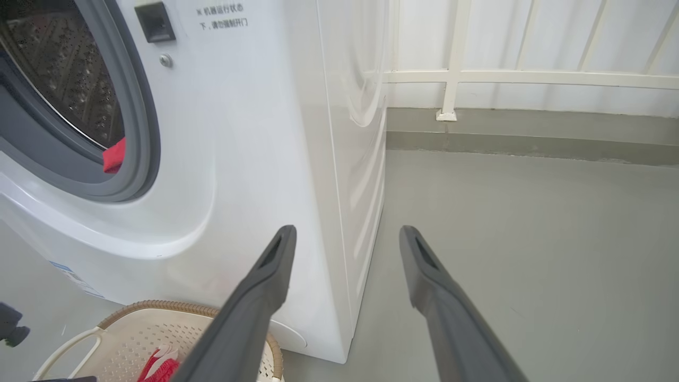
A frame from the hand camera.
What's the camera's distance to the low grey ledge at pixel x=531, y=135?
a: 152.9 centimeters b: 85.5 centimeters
b
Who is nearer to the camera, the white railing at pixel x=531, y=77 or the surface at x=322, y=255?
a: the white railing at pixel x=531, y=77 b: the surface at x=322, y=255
b
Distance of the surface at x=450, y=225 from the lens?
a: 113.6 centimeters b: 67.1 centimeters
b
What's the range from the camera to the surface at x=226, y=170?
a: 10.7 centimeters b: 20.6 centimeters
b
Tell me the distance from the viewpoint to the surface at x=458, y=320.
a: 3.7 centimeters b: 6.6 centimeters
b
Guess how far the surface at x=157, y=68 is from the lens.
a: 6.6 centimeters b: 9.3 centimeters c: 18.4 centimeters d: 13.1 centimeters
c
